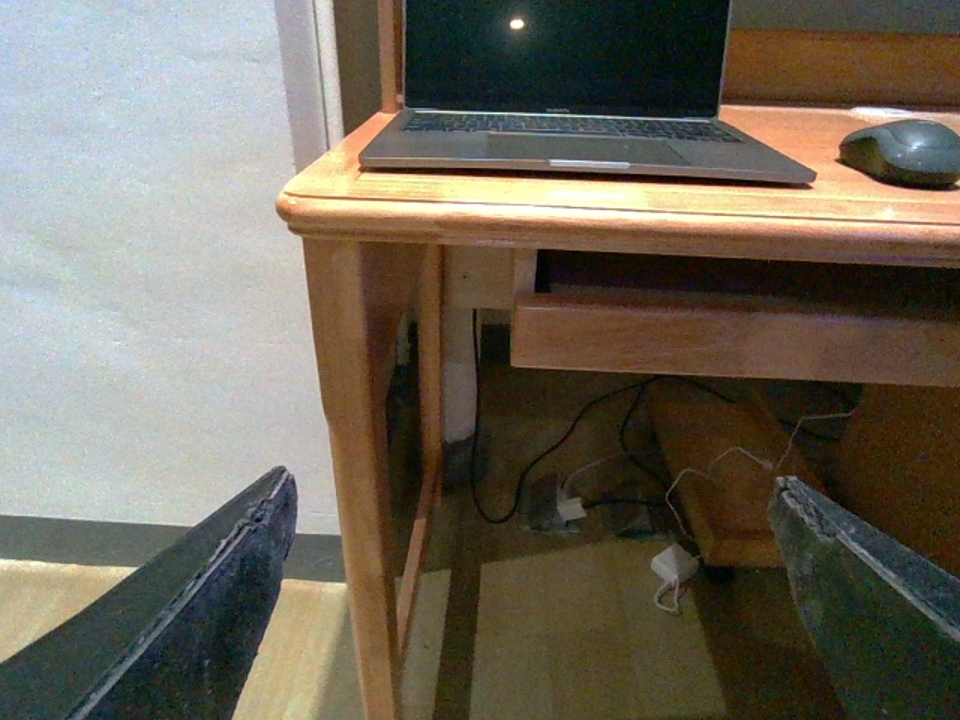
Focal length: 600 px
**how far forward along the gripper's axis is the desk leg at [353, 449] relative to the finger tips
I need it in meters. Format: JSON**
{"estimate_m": 0.287}

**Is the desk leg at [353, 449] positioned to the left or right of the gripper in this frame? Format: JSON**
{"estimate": "left"}

